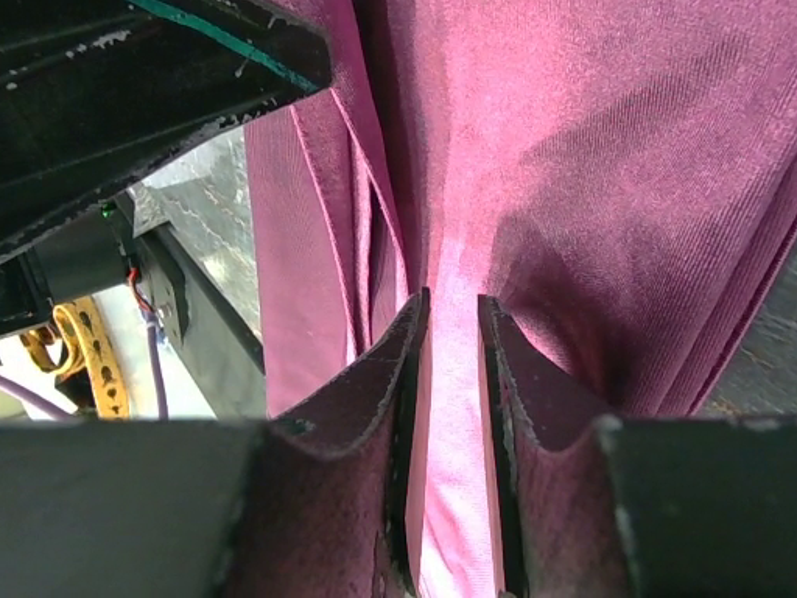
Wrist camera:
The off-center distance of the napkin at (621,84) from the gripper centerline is one inch right.
